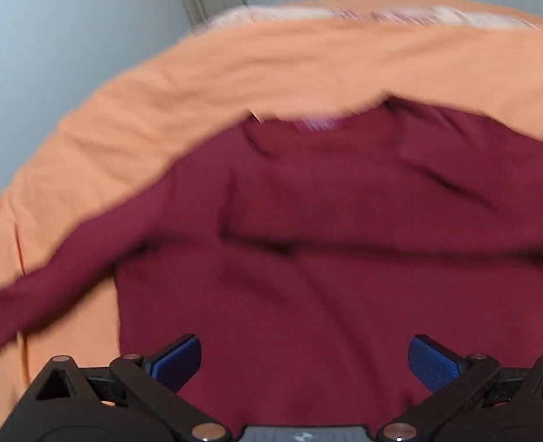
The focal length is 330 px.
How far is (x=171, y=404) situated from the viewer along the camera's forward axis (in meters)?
0.064

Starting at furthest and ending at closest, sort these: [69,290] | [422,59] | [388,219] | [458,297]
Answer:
[422,59]
[69,290]
[388,219]
[458,297]

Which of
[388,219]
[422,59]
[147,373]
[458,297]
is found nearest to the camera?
[147,373]

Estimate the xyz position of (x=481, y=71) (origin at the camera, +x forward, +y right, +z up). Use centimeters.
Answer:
(39.0, 31.1, 24.4)

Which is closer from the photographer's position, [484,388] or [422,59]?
[484,388]

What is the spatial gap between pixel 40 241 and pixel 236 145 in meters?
0.350

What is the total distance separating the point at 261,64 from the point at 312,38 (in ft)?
0.374

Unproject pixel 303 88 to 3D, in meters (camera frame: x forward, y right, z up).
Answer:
(0.446, 0.042, 0.192)

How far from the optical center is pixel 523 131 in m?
0.303

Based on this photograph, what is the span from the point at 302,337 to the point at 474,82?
0.426 m

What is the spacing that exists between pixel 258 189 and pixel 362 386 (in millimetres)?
187

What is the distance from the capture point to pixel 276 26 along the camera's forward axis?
21.62 inches

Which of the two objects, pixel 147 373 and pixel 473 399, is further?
pixel 147 373

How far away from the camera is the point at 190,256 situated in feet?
0.928

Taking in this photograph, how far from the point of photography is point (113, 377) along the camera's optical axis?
0.254 feet

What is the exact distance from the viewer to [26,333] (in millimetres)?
315

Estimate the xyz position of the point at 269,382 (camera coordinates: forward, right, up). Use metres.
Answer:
(0.195, -0.003, -0.104)

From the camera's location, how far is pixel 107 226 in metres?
0.345

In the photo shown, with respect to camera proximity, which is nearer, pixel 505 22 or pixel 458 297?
pixel 458 297

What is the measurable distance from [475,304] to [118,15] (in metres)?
2.438

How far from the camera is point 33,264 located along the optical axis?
40.0 cm

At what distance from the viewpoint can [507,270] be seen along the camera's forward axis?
0.664 feet

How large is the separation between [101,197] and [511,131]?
21.39 inches
